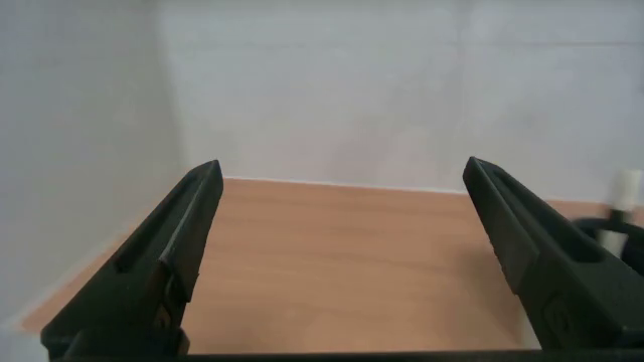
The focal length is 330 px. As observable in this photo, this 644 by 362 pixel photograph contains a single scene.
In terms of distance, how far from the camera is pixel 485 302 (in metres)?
0.59

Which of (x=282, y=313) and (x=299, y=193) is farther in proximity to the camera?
(x=299, y=193)

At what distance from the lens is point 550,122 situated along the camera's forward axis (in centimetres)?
84.0

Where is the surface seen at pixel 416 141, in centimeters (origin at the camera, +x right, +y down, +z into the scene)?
(26.3, -11.7, 91.3)

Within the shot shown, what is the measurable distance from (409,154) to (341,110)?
23.1 centimetres

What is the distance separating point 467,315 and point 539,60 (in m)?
0.63

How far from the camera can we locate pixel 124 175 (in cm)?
79.6

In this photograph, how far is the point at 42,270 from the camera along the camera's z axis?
1.983ft

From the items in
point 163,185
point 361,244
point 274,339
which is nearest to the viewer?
point 274,339

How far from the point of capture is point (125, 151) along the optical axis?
2.601 ft

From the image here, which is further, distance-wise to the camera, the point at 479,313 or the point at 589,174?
the point at 589,174

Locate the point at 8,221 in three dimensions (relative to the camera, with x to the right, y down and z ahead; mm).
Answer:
(-529, 66, 539)

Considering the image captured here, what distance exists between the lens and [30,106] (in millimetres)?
560

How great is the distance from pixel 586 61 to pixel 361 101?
539mm

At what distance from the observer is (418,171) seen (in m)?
0.96

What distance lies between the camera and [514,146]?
0.88 m

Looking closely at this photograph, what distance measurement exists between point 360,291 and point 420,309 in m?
0.11

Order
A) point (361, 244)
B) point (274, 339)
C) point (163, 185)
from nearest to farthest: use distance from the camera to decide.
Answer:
point (274, 339), point (361, 244), point (163, 185)

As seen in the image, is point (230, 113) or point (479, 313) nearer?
point (479, 313)

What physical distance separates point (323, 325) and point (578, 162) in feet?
2.72

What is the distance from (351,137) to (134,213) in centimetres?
61.9

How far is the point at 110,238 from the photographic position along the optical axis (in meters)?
0.76

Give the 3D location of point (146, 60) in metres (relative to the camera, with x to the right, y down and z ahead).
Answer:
(-0.452, -0.314, 0.832)
